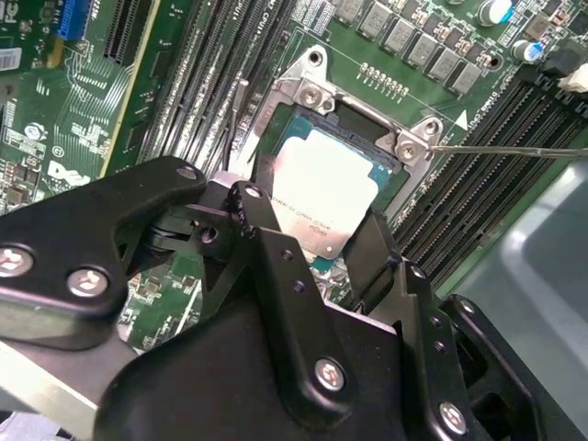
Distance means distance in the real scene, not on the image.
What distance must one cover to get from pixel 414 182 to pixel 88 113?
5.79 inches

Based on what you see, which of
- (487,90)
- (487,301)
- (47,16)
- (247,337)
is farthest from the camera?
(487,301)

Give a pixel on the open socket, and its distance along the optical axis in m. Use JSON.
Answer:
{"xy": [312, 92], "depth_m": 0.145}

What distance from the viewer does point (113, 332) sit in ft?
0.206

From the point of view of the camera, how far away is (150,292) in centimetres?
20.1

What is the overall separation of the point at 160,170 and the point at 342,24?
0.091 meters

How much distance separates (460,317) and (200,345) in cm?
8.1

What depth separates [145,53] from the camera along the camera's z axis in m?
0.116

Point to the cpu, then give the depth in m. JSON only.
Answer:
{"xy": [322, 184], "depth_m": 0.143}

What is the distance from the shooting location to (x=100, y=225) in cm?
7.2

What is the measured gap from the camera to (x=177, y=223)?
0.101 metres

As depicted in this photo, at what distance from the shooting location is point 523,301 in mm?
155

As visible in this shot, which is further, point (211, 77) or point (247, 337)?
point (211, 77)

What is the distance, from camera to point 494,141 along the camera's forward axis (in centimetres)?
15.7

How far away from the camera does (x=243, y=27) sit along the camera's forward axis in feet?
0.452

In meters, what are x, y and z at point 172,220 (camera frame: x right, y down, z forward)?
(-0.033, 0.001, 0.100)

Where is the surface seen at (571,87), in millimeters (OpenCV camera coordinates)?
(102, -48, 131)

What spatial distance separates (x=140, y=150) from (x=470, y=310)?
142 mm

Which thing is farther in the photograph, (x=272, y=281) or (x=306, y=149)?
(x=306, y=149)
